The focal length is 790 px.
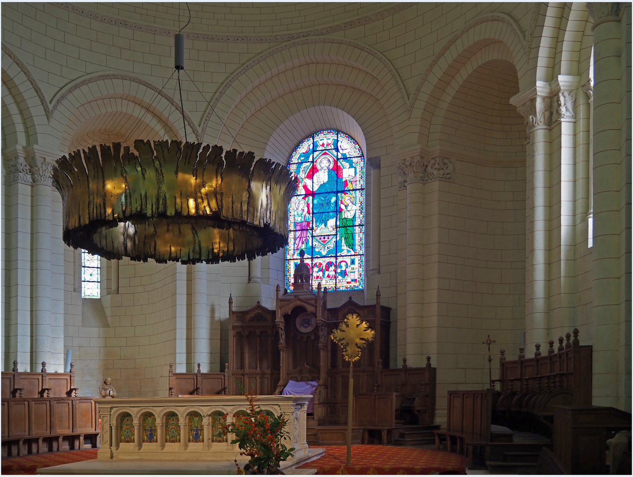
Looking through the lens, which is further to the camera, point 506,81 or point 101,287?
point 101,287

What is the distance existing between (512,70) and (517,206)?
9.46ft

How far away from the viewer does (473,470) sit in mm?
10539

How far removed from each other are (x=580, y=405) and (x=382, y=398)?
19.5ft

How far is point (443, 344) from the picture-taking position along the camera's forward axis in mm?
15656

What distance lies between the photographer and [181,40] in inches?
387

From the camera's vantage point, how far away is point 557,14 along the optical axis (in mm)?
13000

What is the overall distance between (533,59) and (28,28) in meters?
10.1

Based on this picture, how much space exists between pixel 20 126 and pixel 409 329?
29.4 ft

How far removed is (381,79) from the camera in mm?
17250

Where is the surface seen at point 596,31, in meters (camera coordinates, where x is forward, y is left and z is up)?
(10.09, -3.57, 2.64)

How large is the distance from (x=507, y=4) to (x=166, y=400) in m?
9.23

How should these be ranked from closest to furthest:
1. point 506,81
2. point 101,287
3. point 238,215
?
point 238,215 < point 506,81 < point 101,287

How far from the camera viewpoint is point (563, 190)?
12617 mm

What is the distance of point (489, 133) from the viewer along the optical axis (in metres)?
16.9

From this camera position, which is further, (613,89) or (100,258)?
(100,258)

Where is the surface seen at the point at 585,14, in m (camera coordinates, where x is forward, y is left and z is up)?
(12.45, -4.22, 3.53)

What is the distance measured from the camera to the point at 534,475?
31.3 ft

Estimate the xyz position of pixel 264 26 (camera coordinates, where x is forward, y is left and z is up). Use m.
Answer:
(18.41, 1.21, 4.93)

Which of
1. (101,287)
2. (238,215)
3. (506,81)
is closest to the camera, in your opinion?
(238,215)

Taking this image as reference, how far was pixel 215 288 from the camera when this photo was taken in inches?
716

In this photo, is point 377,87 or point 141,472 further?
point 377,87

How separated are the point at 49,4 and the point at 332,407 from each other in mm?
10431
